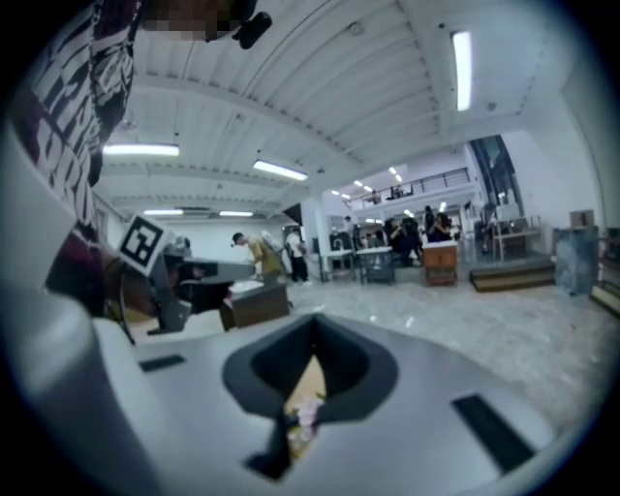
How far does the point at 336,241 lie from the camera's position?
3.933 meters

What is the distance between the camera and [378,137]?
2.244 metres

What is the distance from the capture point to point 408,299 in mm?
1982

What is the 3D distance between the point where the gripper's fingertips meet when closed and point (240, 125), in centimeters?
254.4

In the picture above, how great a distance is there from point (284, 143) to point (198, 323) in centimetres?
353.9

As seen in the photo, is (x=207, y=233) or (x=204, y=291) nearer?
(x=204, y=291)

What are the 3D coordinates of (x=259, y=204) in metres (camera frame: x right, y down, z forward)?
(-2.039, -1.415, 5.047)

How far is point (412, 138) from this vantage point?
2191 mm

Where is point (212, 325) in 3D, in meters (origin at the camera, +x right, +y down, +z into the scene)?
(-1.688, 1.355, 1.926)

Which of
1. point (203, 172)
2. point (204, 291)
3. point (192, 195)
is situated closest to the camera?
point (204, 291)

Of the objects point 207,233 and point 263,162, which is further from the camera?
point 207,233

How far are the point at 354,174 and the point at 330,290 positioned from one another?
112.63 inches

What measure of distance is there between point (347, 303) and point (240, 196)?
14.075 feet

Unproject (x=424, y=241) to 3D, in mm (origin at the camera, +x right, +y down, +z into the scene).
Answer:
(2061, -30, 2339)

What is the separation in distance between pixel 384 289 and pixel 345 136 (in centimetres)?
300.0

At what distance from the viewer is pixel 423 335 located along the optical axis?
1.113m

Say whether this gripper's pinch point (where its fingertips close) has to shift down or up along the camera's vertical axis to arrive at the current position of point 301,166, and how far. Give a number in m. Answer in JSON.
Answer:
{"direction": "up", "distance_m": 1.839}

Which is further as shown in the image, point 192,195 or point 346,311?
point 192,195

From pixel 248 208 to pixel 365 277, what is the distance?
14.487 ft

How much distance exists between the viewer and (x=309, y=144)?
238.3 centimetres

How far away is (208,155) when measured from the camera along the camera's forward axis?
2051mm

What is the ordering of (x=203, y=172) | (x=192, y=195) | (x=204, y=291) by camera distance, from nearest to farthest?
(x=204, y=291), (x=203, y=172), (x=192, y=195)

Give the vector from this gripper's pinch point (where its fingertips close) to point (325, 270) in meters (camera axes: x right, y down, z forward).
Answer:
(0.314, 0.758, 4.114)

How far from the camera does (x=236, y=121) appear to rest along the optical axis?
60.18 inches

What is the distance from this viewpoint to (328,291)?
3.127 metres

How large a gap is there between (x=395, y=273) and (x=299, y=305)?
2.201 meters

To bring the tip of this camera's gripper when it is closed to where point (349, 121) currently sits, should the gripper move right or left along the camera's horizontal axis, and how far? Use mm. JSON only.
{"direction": "right", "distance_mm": 551}
